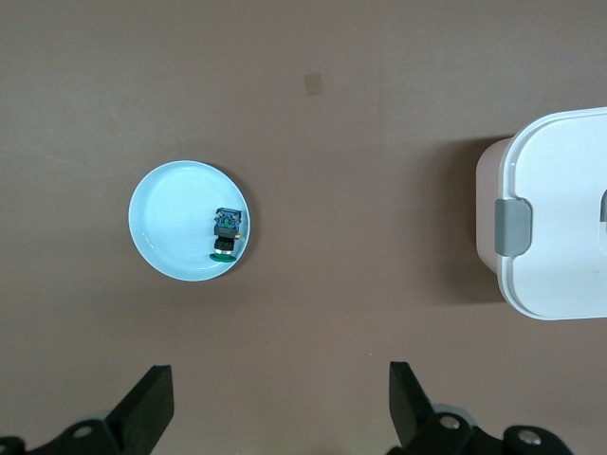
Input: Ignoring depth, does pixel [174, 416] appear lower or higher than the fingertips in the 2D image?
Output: lower
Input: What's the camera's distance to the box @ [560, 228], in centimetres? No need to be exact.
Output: 40
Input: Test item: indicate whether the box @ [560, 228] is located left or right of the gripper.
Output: right
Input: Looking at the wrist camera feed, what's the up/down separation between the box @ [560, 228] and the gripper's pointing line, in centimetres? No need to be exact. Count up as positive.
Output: 4
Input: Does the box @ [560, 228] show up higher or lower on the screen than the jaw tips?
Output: higher
